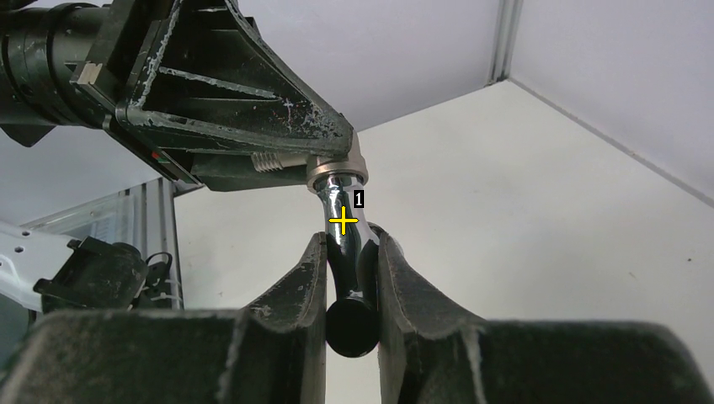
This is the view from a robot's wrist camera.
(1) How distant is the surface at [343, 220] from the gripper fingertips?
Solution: 2.2 centimetres
